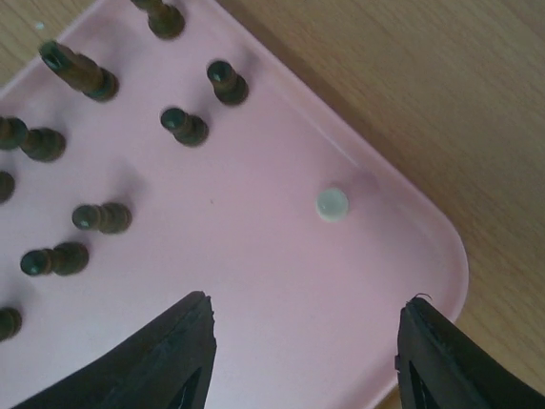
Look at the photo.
the pink tray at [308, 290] distance along gripper axis ... 2.5 inches
